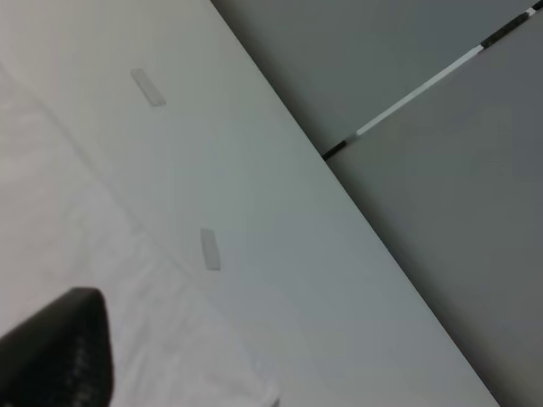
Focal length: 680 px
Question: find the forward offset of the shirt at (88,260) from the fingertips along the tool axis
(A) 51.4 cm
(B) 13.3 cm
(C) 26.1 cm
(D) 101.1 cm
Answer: C

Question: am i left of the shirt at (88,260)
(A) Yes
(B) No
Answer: B

